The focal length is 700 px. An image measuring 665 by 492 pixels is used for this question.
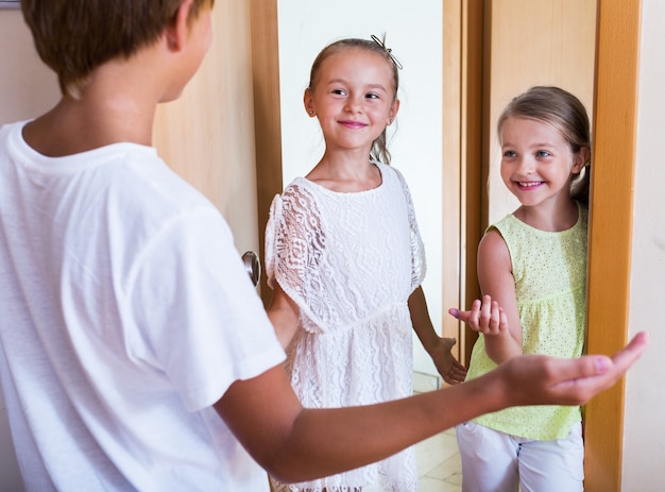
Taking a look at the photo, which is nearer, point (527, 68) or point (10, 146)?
point (10, 146)

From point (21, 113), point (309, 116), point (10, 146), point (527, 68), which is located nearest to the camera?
point (10, 146)

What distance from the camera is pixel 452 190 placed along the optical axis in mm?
1140

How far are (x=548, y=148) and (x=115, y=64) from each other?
0.70 m

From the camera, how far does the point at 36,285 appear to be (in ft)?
1.72

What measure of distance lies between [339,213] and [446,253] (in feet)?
0.63

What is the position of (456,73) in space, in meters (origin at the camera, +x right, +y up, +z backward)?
(0.19, 0.27, -1.10)

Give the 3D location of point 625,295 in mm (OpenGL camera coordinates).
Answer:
(410, -70, -980)

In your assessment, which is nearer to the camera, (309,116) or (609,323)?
(609,323)

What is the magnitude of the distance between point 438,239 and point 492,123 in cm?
22

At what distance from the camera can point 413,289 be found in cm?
120

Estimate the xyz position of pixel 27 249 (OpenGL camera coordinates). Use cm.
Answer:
(-23, 0, -53)

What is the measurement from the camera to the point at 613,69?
934 millimetres

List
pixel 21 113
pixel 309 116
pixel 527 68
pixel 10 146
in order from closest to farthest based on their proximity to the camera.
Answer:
pixel 10 146 → pixel 21 113 → pixel 527 68 → pixel 309 116

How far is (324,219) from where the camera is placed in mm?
1131

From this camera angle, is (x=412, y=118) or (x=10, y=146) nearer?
(x=10, y=146)

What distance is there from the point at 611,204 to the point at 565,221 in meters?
0.08

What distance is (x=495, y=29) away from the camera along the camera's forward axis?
1.03m

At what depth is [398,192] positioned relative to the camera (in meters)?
1.21

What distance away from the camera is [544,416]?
41.7 inches

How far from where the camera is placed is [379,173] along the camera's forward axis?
122cm

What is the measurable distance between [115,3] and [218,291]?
8.1 inches

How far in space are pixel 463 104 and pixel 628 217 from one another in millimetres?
304
